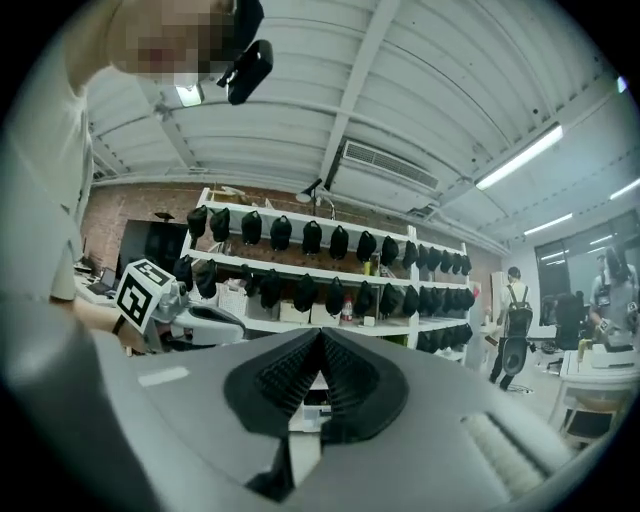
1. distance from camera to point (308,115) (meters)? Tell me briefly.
About 1.19 m.
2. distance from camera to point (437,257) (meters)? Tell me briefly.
About 1.33 m.
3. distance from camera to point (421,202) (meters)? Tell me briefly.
About 1.80 m.
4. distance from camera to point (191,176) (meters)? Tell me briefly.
About 1.58 m.
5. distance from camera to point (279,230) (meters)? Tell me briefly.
About 1.03 m.
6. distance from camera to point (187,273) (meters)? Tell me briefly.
About 0.82 m.
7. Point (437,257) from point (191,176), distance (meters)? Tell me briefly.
About 3.27 m apart.
